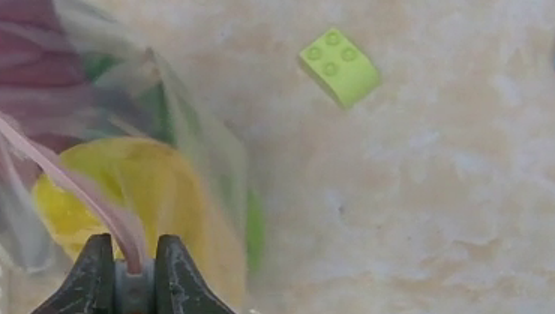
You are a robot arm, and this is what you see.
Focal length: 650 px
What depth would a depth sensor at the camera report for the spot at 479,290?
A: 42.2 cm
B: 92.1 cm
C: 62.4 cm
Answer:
A: 42.2 cm
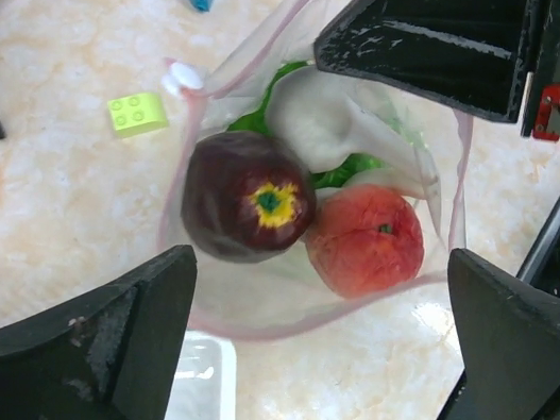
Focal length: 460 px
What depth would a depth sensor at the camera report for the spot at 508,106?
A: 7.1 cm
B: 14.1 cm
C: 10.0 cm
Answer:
B: 14.1 cm
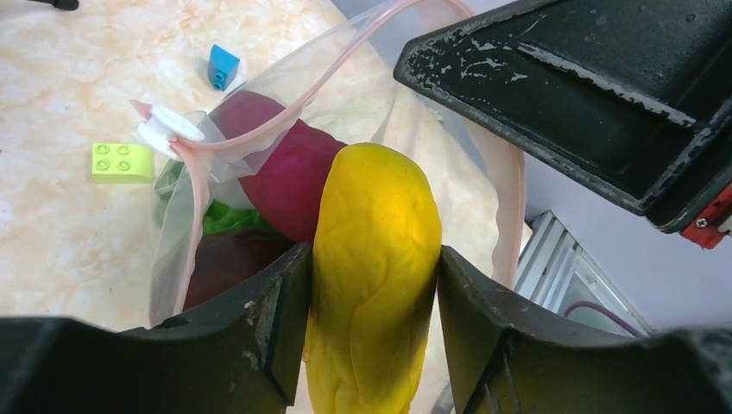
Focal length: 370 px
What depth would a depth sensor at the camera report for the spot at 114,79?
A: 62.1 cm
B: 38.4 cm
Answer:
B: 38.4 cm
